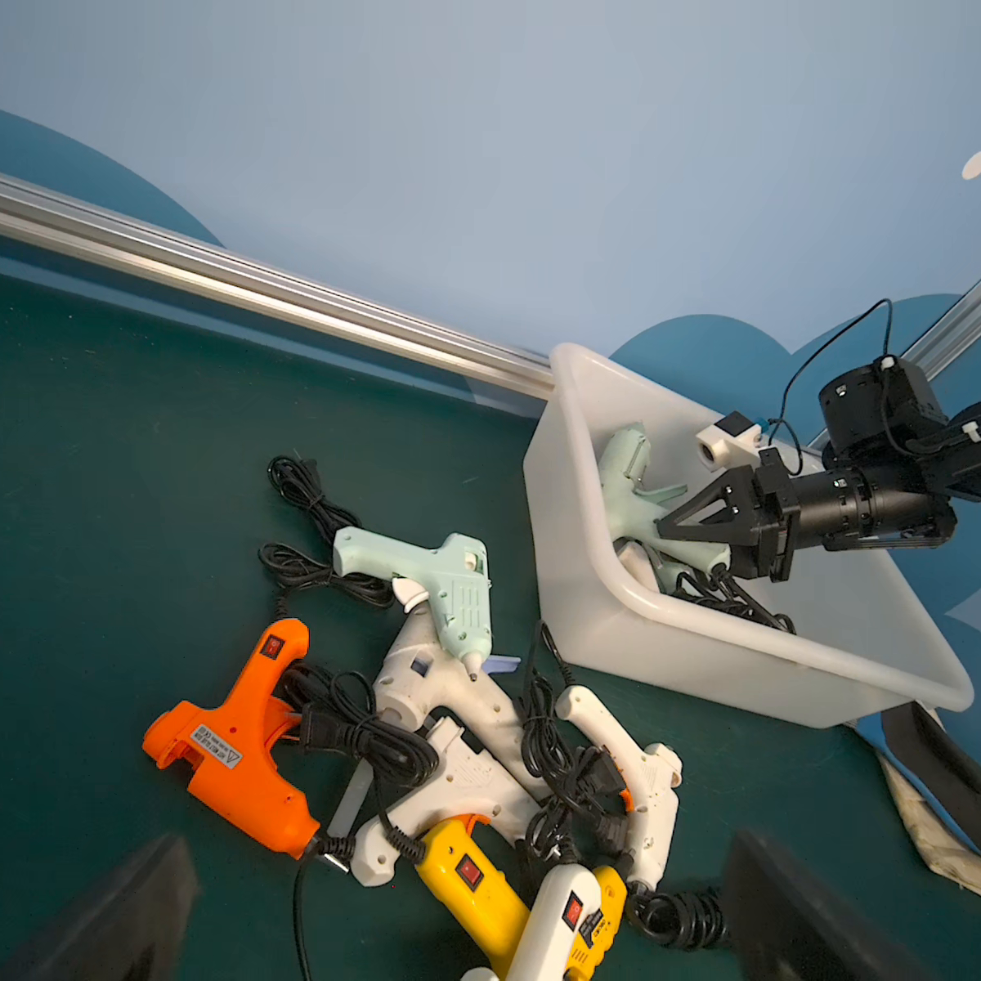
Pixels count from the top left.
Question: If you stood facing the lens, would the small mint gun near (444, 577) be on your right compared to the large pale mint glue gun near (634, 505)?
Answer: yes

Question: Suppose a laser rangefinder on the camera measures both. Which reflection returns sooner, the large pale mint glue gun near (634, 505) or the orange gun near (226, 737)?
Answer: the orange gun

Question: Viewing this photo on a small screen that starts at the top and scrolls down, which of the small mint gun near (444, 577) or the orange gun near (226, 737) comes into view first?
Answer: the small mint gun

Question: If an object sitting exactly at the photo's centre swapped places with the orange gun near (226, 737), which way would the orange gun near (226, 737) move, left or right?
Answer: right

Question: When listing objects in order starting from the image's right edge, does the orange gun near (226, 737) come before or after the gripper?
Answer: after

